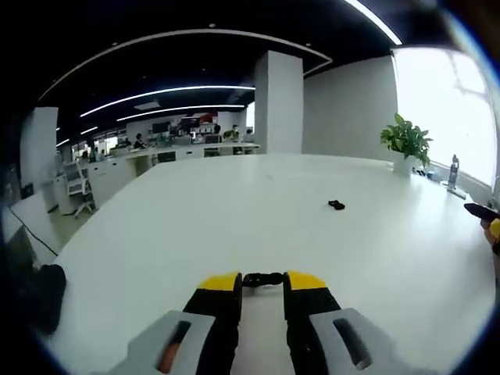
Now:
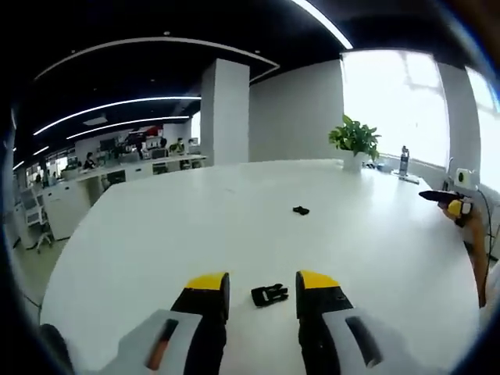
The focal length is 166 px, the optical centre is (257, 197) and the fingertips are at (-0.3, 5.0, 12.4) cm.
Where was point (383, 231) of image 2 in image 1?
[421, 244]
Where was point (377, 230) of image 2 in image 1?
[415, 241]
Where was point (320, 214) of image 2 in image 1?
[357, 213]
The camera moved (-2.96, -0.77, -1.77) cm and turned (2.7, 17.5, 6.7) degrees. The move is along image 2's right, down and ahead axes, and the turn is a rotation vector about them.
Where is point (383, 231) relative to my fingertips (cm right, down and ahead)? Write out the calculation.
In image 1: (421, 244)
Lens distortion: too large to triangulate
Depth: about 22.4 cm
Right of the camera: about 21.8 cm
Down from the camera: about 6.0 cm
Offset = (right, down, depth) - fingertips = (21.8, 6.0, 22.4) - (-0.3, 5.0, 12.4) = (22.1, 1.0, 10.0) cm
Is that point where the fingertips would close? no
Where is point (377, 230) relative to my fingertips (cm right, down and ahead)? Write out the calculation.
In image 1: (415, 241)
Lens distortion: too large to triangulate
Depth: about 23.0 cm
Right of the camera: about 20.9 cm
Down from the camera: about 5.7 cm
Offset = (right, down, depth) - fingertips = (20.9, 5.7, 23.0) - (-0.3, 5.0, 12.4) = (21.2, 0.7, 10.6) cm
Is that point where the fingertips would close? no
